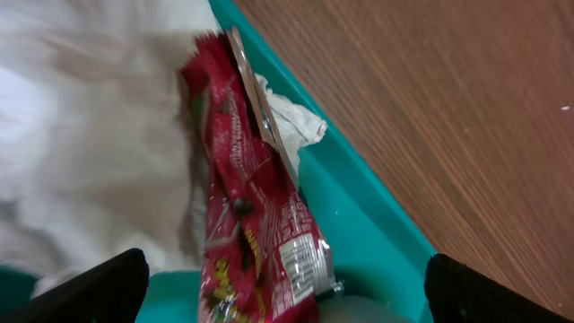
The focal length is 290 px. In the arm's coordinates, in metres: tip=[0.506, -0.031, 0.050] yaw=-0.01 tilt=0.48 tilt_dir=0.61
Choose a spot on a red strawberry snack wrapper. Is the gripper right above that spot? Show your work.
Red strawberry snack wrapper: pixel (267, 265)
Spot straight below the gripper: (265, 239)
Offset right in the image ≈ 0.002 m
Offset up in the image ≈ -0.013 m
Image right, in the arm's axes = (cos(yaw), sin(yaw)) = (cos(-0.01), sin(-0.01)) = (1.000, -0.010)
Image up, in the arm's axes = (-sin(yaw), cos(yaw)) = (0.010, 1.000)
Move = offset right · image right + offset up · image up = 0.002 · (1.000, -0.010) + (-0.013) · (0.010, 1.000) = (0.002, -0.013) m
New position = tip + move = (0.506, -0.031) + (0.002, -0.013) = (0.508, -0.044) m
Length of the move = √(0.002² + (-0.013)²) = 0.013 m
Lined up (within 0.02 m)? 0.013 < 0.02, so yes
